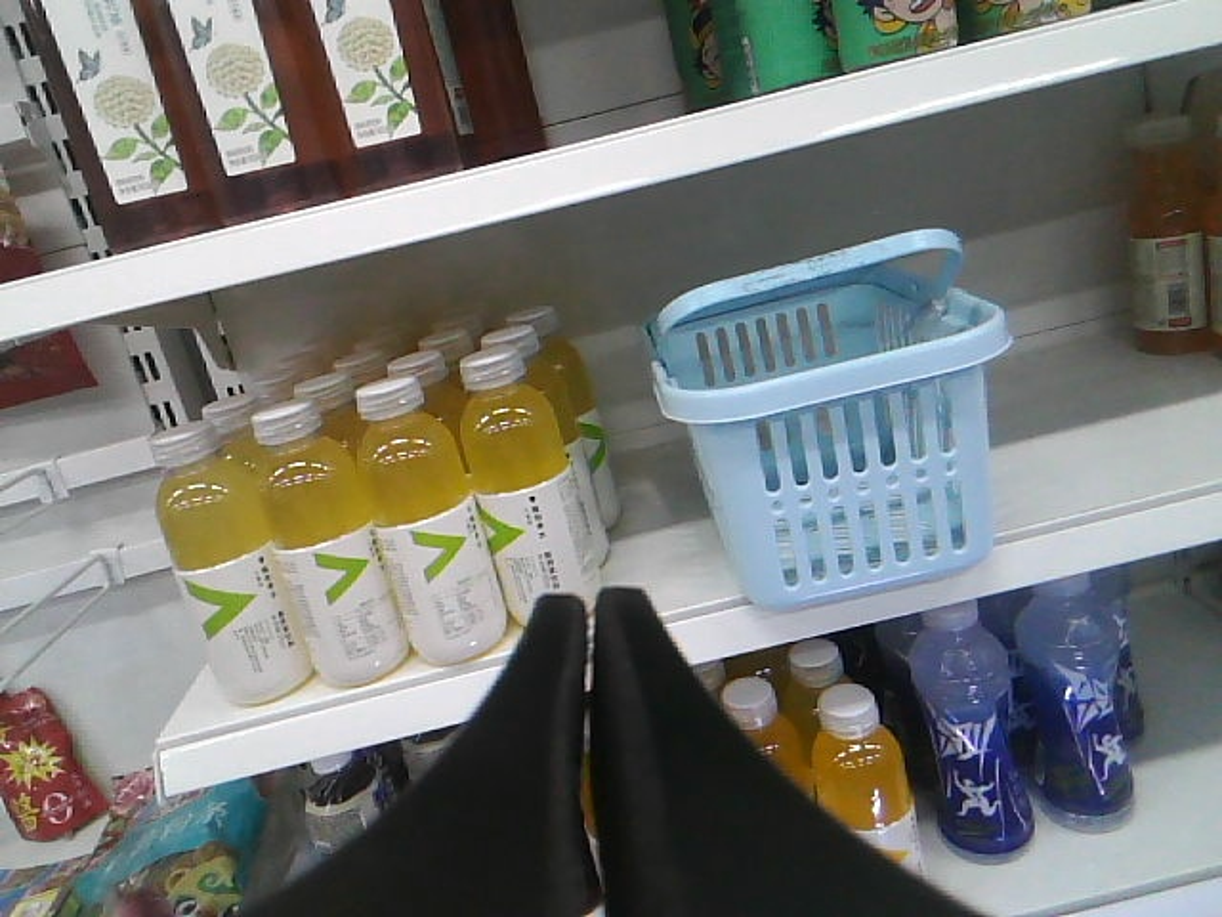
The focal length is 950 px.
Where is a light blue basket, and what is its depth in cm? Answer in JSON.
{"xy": [821, 377], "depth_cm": 50.1}
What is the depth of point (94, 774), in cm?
98.7
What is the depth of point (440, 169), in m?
0.566
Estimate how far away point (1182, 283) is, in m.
0.793
